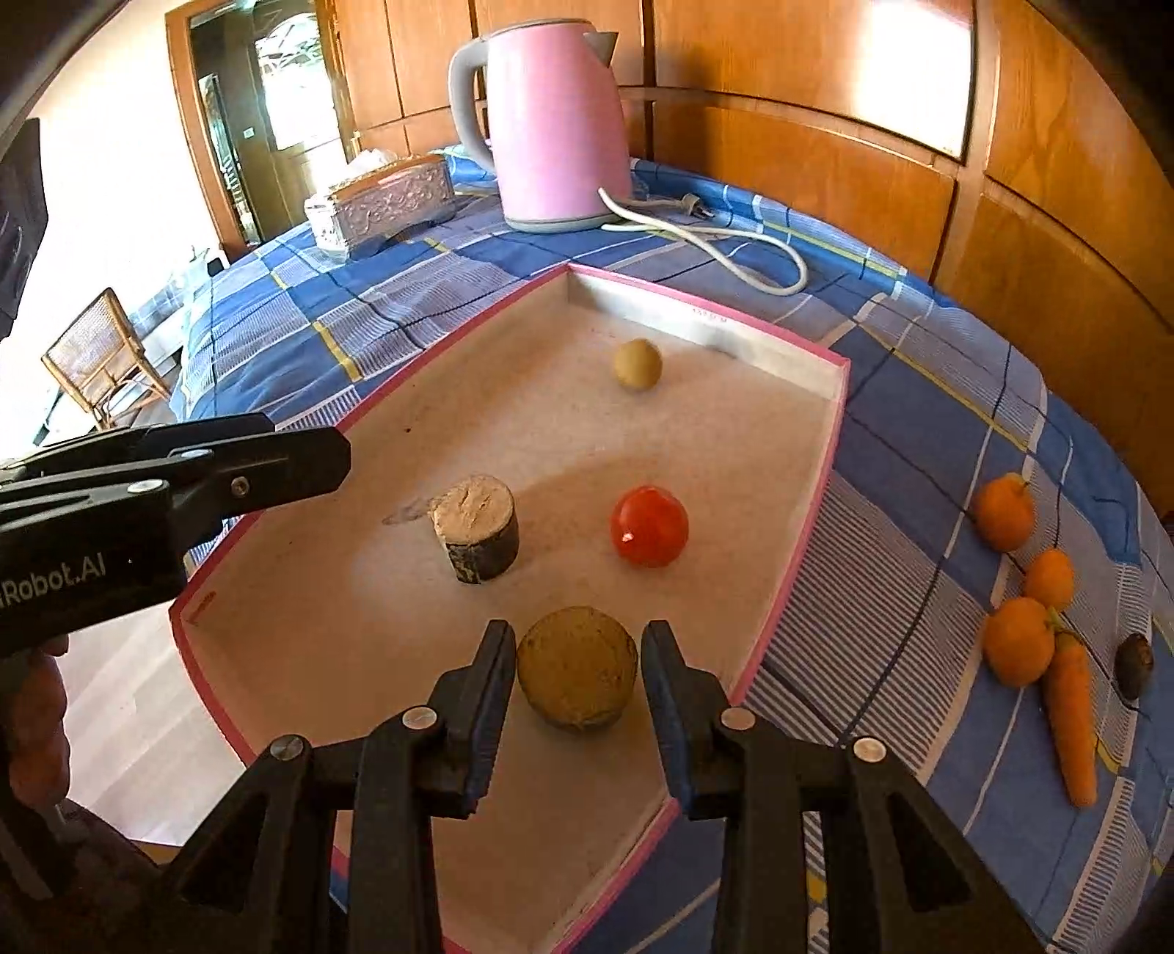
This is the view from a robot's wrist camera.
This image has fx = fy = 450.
Next, the distance between the round yellow-brown fruit at (577, 672) and the red tomato at (650, 525). Roughly is fine. Tell me briefly.
Around 2in.
Edge to edge, how wide is the small beige round fruit at (637, 364)? Roughly is fine. Answer in a sentence.
I'd put it at 1in.
Which is nearer to the camera, would you say: the round yellow-brown fruit at (577, 672) or the pink-rimmed tray? Answer in a sentence.
The round yellow-brown fruit is the nearer one.
Between the small beige round fruit at (637, 364) and the red tomato, what's closest to the camera? Tell me briefly.
Looks like the red tomato.
